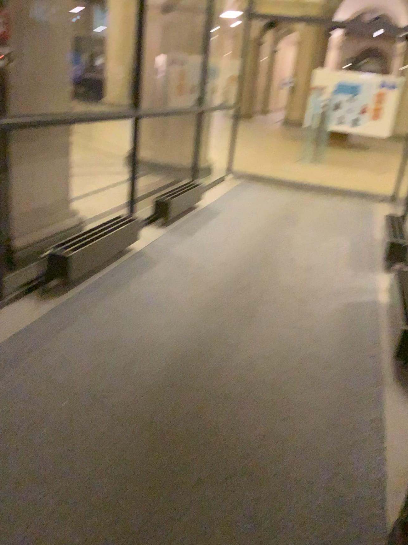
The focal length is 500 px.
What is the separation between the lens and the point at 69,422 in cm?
229

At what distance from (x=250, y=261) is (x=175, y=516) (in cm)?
294

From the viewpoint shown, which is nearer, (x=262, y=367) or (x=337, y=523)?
(x=337, y=523)

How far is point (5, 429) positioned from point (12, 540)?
1.96 feet

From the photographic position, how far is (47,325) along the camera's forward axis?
10.1 ft

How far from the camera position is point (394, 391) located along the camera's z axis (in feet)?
9.21

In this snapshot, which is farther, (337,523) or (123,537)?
(337,523)

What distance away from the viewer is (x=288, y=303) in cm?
378

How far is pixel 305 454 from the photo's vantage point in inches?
88.9

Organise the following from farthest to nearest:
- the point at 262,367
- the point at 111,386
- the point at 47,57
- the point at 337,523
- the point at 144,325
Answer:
the point at 47,57
the point at 144,325
the point at 262,367
the point at 111,386
the point at 337,523

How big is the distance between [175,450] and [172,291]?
5.61 ft

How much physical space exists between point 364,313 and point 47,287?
91.7 inches

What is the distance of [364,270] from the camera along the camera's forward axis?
4.57m

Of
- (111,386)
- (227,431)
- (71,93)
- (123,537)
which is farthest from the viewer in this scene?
(71,93)

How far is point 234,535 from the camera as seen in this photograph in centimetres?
181

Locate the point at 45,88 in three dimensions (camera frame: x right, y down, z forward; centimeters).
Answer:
(-121, -140, 384)

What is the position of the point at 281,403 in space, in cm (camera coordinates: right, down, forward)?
(40, 68, 260)

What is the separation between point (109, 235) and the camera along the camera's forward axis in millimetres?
4074

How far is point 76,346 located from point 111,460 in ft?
3.11

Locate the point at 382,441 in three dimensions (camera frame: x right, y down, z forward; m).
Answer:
(0.86, 0.81, 2.40)

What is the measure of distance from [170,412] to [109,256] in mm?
1932

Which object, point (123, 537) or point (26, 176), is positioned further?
point (26, 176)

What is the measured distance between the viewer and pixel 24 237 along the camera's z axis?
12.6 feet
